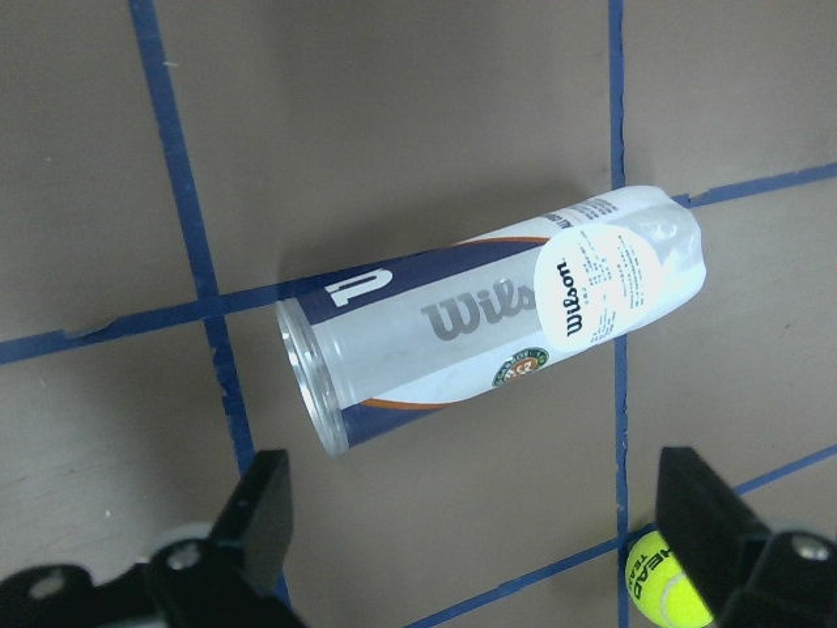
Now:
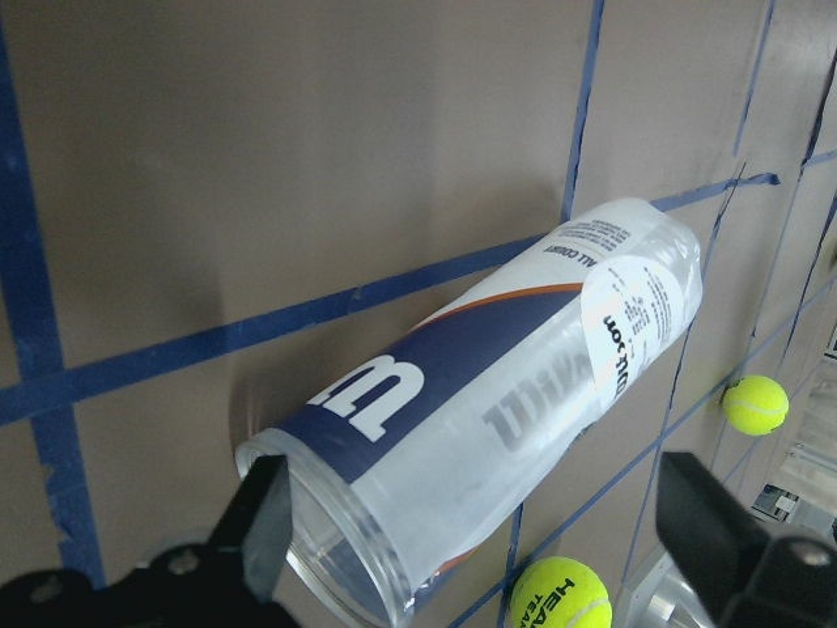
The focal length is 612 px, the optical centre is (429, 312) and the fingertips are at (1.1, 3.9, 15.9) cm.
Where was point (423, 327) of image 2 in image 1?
[416, 253]
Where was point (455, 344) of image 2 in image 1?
[425, 263]
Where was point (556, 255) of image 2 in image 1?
[543, 219]
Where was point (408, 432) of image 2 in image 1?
[362, 306]
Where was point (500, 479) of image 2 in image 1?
[426, 356]
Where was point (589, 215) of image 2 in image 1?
[600, 195]
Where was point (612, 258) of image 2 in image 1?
[588, 224]
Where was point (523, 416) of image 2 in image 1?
[457, 318]
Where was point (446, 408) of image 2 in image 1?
[396, 298]
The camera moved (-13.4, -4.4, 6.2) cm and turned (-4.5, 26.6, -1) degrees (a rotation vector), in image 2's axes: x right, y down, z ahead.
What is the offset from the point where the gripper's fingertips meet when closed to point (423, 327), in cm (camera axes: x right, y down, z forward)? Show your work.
Match in image 1: (416, 253)
Lens distortion: small
Without the rotation = (416, 253) rotated by (4.5, -26.6, 1) degrees = (106, 189)
Shift in x = 106 − 423 = -317 px
Pixels from centre = 106 − 429 = -323 px
Depth = (focal length × move right − pixels from centre × move ahead) ÷ shift = (612 × (-13.4) − (-323) × 6.2) ÷ (-317) = (-8200.8 − (-2002.6)) ÷ (-317) = -6198.2 ÷ (-317) = 19.6 cm
Right of the camera = (x − centre x) × depth ÷ focal length = (423 − 429) × 19.6 ÷ 612 = -0.2 cm
Down from the camera = (y − centre y) × depth ÷ focal length = (327 − 312) × 19.6 ÷ 612 = 0.5 cm
Offset = (right, down, depth) − fingertips = (-0.2, 0.5, 19.6) − (1.1, 3.9, 15.9) = (-1.3, -3.4, 3.7) cm
Would closing now pinch that exact spot? no
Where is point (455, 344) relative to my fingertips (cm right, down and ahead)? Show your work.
Match in image 1: (425, 263)
Lens distortion: small
Without the rotation = (425, 263) rotated by (4.5, -26.6, 1) degrees = (117, 201)
Shift in x = 117 − 455 = -338 px
Pixels from centre = 117 − 429 = -312 px
Depth = (focal length × move right − pixels from centre × move ahead) ÷ shift = (612 × (-13.4) − (-312) × 6.2) ÷ (-338) = (-8200.8 − (-1934.4)) ÷ (-338) = -6266.4 ÷ (-338) = 18.5 cm
Right of the camera = (x − centre x) × depth ÷ focal length = (455 − 429) × 18.5 ÷ 612 = 0.8 cm
Down from the camera = (y − centre y) × depth ÷ focal length = (344 − 312) × 18.5 ÷ 612 = 1.0 cm
Offset = (right, down, depth) − fingertips = (0.8, 1.0, 18.5) − (1.1, 3.9, 15.9) = (-0.3, -2.9, 2.6) cm
Would closing now pinch that exact spot? no
